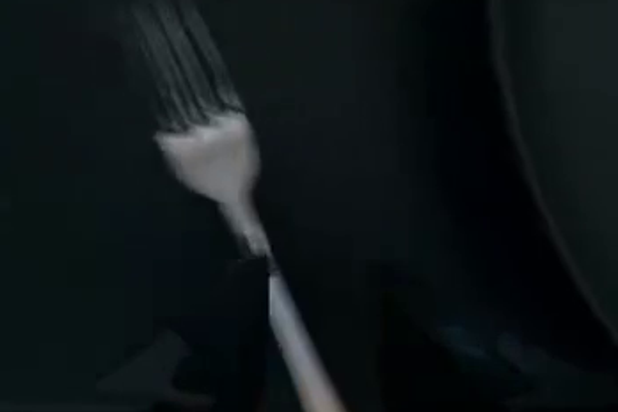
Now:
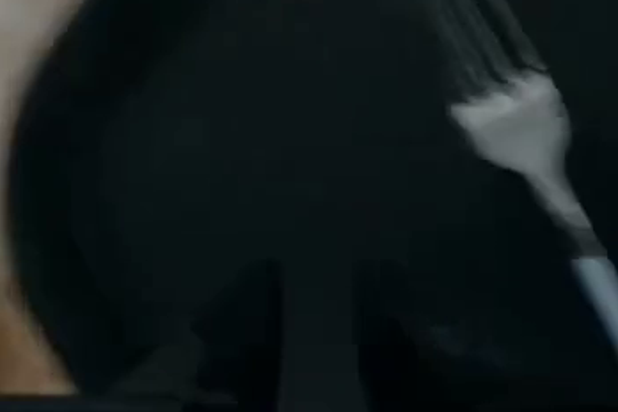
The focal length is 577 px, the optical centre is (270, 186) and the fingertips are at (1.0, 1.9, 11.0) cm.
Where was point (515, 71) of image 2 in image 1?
[218, 110]
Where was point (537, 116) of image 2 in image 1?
[232, 149]
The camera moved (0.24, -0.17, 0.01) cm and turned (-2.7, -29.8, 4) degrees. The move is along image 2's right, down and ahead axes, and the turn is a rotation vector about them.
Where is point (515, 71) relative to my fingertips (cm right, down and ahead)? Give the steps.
Match in image 1: (218, 110)
Lens distortion: small, but there's too little parallax to triangulate reliably
Estimated depth ≈ 14.7 cm
Right of the camera = (x − centre x) × depth ÷ focal length = (515 − 270) × 14.7 ÷ 577 = 6.2 cm
Down from the camera = (y − centre y) × depth ÷ focal length = (71 − 186) × 14.7 ÷ 577 = -2.9 cm
From the fingertips = (right, down, depth) − fingertips = (6.2, -2.9, 14.7) − (1.0, 1.9, 11.0) = (5.2, -4.8, 3.7) cm
Would the fingertips close on that exact spot? no
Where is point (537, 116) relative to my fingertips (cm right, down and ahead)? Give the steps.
Match in image 1: (232, 149)
Lens distortion: small, but there's too little parallax to triangulate reliably
Estimated depth ≈ 14.4 cm
Right of the camera = (x − centre x) × depth ÷ focal length = (537 − 270) × 14.4 ÷ 577 = 6.7 cm
Down from the camera = (y − centre y) × depth ÷ focal length = (116 − 186) × 14.4 ÷ 577 = -1.7 cm
From the fingertips = (right, down, depth) − fingertips = (6.7, -1.7, 14.4) − (1.0, 1.9, 11.0) = (5.7, -3.6, 3.4) cm
Would the fingertips close on that exact spot? no
